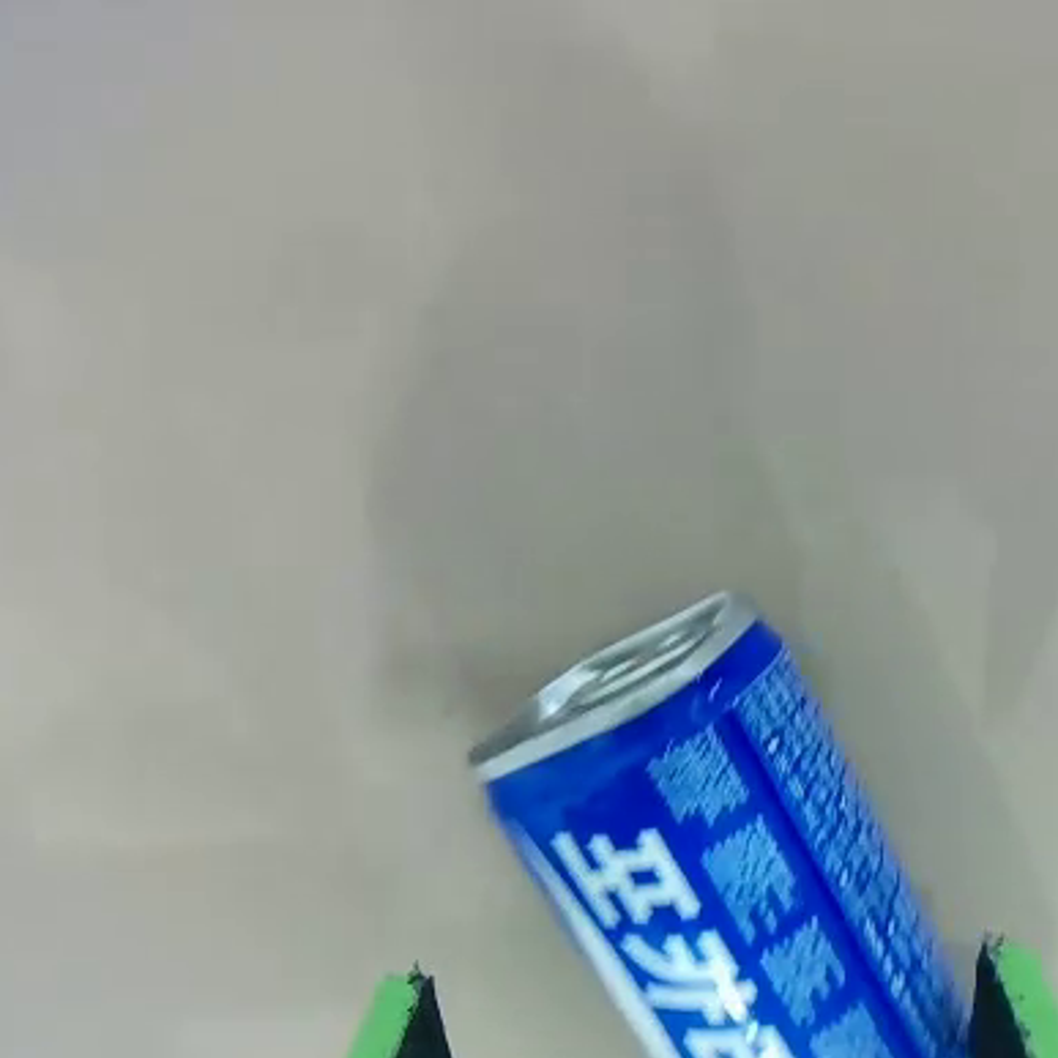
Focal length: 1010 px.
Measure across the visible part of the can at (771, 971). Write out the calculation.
True size: about 4.9 cm
Edge pixels: (645, 1045), (912, 891)
Size in the image = sqrt((912 - 645)^2 + (1045 - 891)^2) = 308 px
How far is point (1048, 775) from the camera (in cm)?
19.3
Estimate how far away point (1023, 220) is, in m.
0.173
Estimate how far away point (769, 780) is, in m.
0.140
